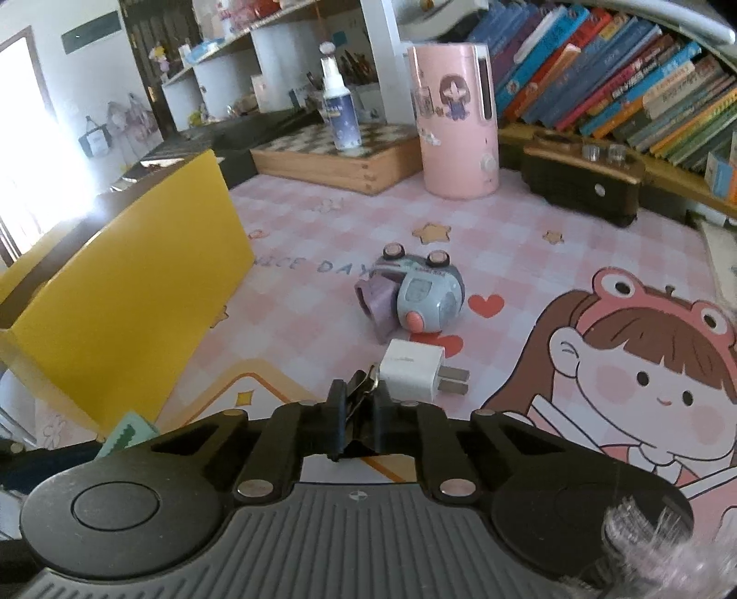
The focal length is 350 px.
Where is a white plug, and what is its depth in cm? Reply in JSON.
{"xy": [413, 372], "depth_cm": 15.8}
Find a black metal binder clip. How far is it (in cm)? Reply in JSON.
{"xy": [359, 390], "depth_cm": 12.5}
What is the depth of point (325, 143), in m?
0.425
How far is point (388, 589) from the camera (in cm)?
3.4
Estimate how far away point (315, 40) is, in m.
0.683
